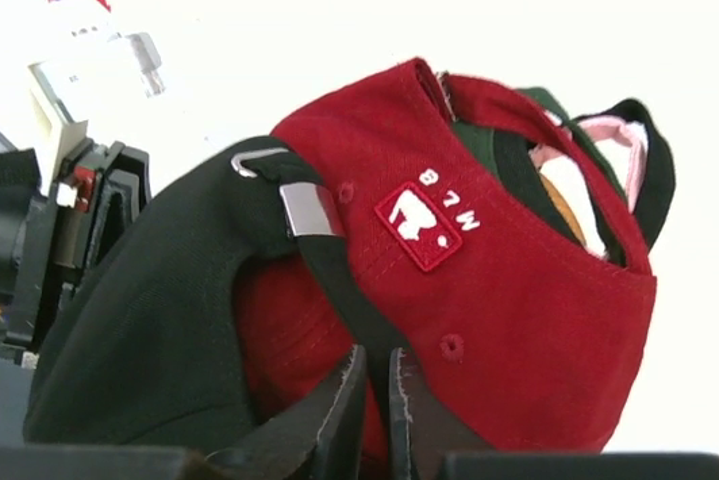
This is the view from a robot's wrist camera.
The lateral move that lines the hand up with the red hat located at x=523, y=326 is 4.7 cm right.
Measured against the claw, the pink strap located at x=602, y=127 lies right.
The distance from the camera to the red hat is 17.2 cm.
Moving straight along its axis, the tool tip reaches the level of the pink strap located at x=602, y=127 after 10.3 cm.
